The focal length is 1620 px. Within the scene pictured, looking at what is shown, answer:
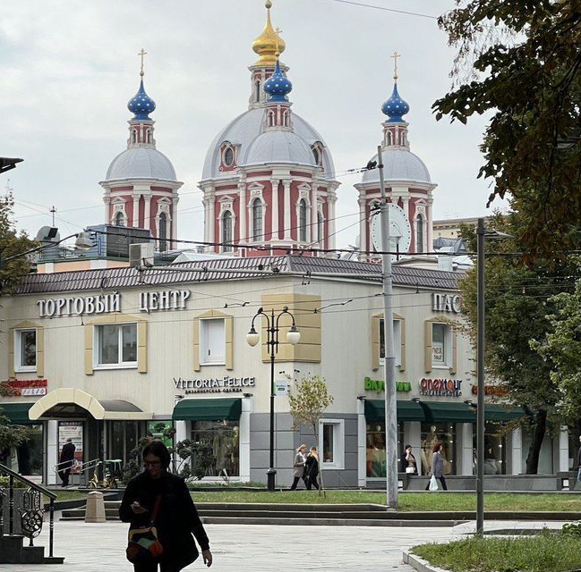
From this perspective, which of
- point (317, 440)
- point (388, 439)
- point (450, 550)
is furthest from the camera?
point (317, 440)

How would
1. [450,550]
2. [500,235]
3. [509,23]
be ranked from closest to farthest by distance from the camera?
[509,23]
[450,550]
[500,235]

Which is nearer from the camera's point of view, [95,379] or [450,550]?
[450,550]

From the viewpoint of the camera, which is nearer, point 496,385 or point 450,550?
point 450,550

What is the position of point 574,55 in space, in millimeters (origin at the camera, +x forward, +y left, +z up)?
(15771, -2757, 2239)

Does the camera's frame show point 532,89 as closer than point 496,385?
Yes

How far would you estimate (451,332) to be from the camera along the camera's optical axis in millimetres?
61694

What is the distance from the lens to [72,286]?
201 feet

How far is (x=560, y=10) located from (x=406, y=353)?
141 feet

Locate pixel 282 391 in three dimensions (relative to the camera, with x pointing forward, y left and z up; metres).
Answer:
(54.67, 0.27, -3.54)

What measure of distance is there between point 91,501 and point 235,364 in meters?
17.6

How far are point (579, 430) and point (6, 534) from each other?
114ft

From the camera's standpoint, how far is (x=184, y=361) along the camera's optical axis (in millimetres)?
57763

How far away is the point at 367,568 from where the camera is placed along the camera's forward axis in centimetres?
2239

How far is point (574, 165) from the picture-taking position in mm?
16369

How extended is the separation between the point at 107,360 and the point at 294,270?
8.81m

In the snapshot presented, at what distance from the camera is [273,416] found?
52.1m

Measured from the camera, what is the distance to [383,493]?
45588 millimetres

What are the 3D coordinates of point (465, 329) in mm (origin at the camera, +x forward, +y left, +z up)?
(57881, -6219, -1547)

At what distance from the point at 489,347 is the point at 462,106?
39722 mm

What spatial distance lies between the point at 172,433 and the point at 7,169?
32307 mm

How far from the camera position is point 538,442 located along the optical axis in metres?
56.1

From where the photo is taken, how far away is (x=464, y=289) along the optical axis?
55.4 metres
